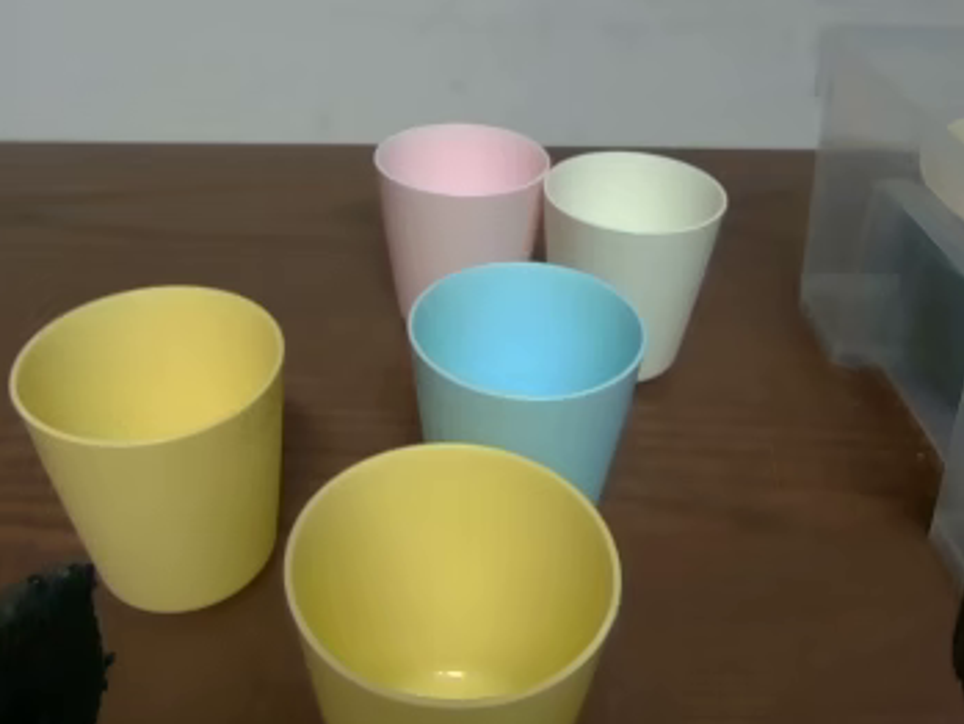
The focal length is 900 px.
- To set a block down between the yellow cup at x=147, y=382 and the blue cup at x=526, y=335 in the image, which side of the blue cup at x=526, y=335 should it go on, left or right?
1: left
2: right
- 1
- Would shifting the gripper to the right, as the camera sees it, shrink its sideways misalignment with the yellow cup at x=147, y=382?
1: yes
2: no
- 2
